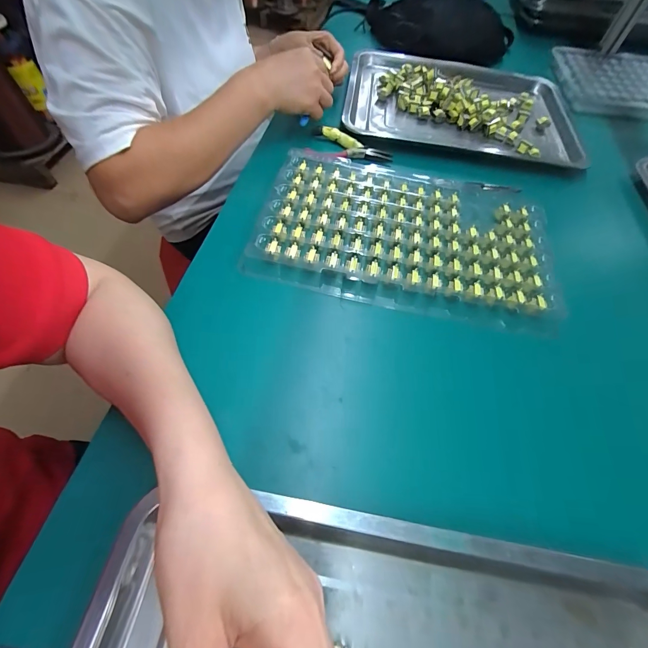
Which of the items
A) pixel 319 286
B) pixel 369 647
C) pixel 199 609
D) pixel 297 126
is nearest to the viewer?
pixel 199 609

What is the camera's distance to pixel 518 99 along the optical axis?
579 mm

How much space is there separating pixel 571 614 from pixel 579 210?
0.666 m

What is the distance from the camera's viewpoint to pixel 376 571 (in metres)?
0.229

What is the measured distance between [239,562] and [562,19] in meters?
1.140

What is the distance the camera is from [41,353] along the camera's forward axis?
25.0cm

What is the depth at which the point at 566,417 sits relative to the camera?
77.6cm

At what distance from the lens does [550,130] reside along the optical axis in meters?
0.553

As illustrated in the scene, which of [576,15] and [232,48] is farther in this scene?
[576,15]

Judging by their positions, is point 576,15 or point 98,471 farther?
point 576,15

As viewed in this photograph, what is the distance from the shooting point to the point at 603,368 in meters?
0.716

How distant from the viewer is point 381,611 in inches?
8.63

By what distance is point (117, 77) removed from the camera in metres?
0.350

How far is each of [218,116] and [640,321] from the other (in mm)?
832

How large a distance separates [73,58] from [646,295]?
3.106ft

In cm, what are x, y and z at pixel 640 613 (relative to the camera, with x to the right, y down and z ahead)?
(21.6, 19.7, 22.5)

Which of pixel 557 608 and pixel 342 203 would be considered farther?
pixel 342 203

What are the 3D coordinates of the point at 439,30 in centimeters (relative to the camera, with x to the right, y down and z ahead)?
(23.8, -60.7, 68.0)

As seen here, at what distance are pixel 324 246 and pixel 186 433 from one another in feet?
0.803

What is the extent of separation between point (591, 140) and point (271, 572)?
0.799m

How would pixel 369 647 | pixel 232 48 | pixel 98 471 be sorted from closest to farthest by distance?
pixel 369 647
pixel 98 471
pixel 232 48

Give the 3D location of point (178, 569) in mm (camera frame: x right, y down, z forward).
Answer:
(-60, 102, 137)

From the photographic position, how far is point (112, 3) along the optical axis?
0.332 metres
